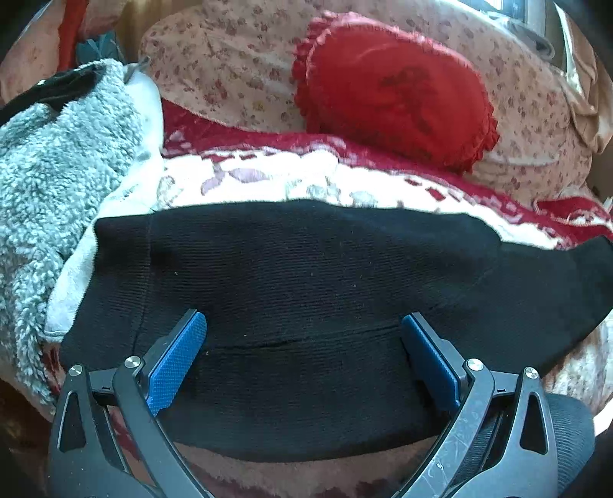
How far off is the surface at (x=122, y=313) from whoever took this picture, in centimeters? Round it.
10 cm.

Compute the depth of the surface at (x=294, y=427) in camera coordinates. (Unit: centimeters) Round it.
7 cm.

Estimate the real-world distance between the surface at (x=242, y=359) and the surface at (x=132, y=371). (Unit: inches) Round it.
2 in.

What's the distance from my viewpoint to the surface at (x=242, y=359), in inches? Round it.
4 in.

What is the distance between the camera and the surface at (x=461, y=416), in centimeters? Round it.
4 cm.

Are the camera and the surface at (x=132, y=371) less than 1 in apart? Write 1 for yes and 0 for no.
0

